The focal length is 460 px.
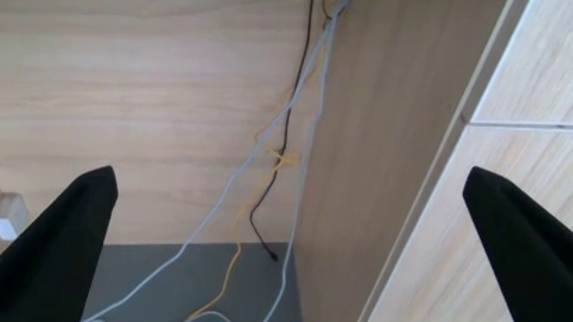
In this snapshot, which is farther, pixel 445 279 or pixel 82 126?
pixel 82 126

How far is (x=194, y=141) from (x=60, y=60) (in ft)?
1.016

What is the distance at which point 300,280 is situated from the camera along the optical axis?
46.11 inches

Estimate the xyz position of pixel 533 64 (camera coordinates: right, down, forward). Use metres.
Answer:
(0.198, -0.076, 0.398)

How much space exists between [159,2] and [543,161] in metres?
0.658

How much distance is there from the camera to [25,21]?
0.839m

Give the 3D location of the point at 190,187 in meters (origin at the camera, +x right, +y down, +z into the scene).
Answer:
(-0.231, 0.066, 1.136)

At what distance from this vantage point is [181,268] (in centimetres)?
121.0

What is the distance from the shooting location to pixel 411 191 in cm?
53.2

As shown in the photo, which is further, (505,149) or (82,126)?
(82,126)

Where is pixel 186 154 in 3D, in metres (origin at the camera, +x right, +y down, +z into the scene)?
(-0.225, -0.013, 1.067)

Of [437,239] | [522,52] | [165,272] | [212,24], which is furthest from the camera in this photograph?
[165,272]

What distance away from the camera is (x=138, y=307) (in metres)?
1.128

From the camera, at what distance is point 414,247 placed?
0.558 metres

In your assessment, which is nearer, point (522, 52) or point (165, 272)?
point (522, 52)

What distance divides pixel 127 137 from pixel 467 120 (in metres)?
0.777

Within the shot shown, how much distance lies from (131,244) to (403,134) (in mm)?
924

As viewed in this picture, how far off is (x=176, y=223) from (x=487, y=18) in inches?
38.40

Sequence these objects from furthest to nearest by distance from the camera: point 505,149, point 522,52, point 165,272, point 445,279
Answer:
point 165,272 > point 445,279 > point 505,149 > point 522,52

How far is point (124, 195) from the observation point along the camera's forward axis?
1.147 m

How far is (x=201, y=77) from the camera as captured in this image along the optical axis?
0.943m

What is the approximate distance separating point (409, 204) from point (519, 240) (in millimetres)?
441

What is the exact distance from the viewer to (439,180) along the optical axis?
1.579 feet
